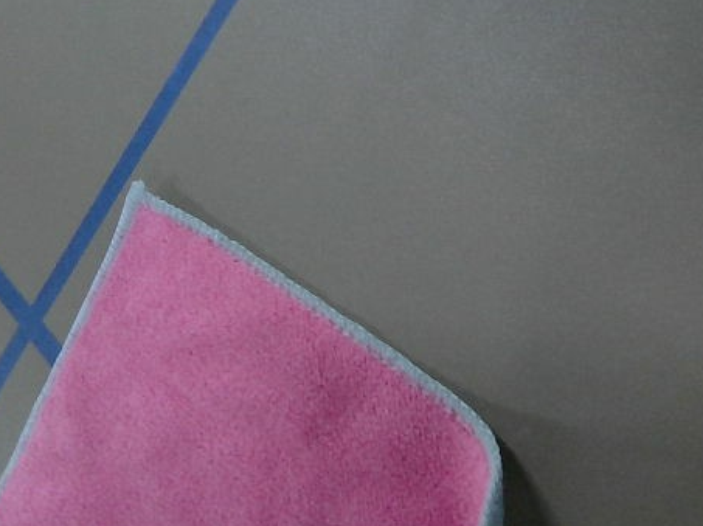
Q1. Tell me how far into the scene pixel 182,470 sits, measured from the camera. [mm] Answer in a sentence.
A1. From the lens, pixel 182,470 is about 257 millimeters away.

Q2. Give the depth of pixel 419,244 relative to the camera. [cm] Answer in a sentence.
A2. From where the picture was taken, pixel 419,244 is about 23.0 centimeters away.

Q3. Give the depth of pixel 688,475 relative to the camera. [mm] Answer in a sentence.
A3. In camera coordinates, pixel 688,475 has a depth of 183 millimeters.

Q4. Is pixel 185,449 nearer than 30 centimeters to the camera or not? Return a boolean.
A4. true

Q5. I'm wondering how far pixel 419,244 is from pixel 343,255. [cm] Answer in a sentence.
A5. The segment joining pixel 343,255 and pixel 419,244 has a length of 2.8 centimeters.

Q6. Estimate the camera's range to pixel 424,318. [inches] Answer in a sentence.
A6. Pixel 424,318 has a depth from the camera of 8.9 inches.

